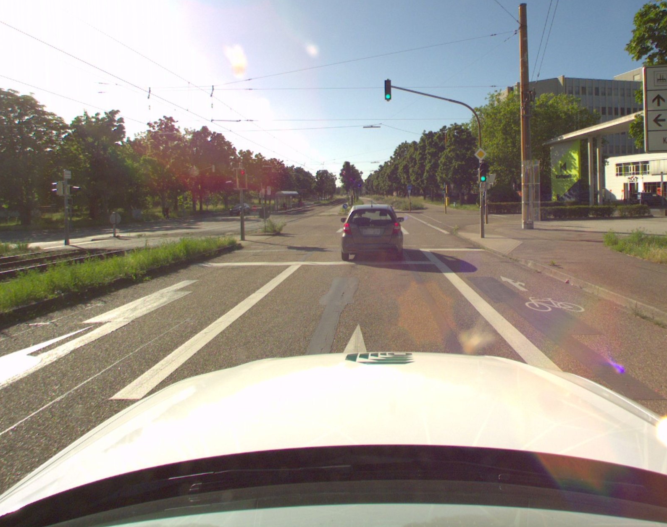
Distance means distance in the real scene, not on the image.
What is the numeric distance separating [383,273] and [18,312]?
616 cm

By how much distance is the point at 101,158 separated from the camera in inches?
1684

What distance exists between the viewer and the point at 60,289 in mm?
7308

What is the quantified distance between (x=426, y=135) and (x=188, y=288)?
71.8 meters

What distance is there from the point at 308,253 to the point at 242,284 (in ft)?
16.3

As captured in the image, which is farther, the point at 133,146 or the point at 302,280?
the point at 133,146

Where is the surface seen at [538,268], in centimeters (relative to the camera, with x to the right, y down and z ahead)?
(472, 13, 900)

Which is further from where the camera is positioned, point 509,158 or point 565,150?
point 509,158

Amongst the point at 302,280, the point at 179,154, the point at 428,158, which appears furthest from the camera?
the point at 428,158

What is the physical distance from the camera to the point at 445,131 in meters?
61.8

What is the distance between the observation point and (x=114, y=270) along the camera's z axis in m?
8.82

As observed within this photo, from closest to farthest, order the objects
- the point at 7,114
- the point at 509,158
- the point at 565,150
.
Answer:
1. the point at 7,114
2. the point at 565,150
3. the point at 509,158

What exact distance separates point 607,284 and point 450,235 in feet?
38.9

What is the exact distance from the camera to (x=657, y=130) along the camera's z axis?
7495mm

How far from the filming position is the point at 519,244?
45.0ft

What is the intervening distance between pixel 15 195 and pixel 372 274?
40007 mm

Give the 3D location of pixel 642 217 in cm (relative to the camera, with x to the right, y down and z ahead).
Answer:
(2243, -314, 2722)

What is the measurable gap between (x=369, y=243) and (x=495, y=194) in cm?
4001

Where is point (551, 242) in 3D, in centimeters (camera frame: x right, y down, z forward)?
(761, -69, 1350)

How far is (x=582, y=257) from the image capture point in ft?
32.2

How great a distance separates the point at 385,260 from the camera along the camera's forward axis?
11.0 metres

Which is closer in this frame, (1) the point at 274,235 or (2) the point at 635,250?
(2) the point at 635,250

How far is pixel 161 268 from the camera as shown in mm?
10024
